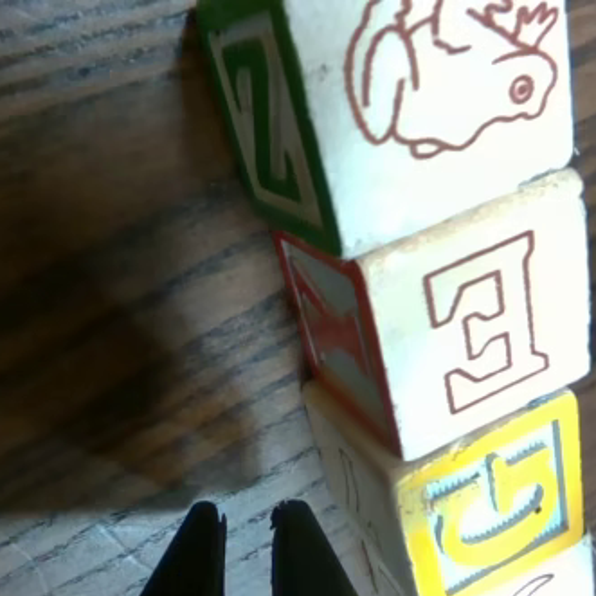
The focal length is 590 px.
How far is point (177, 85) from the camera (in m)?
0.079
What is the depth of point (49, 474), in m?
0.094
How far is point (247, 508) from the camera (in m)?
0.108
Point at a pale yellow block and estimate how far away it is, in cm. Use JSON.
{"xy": [465, 514], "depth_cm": 8.2}
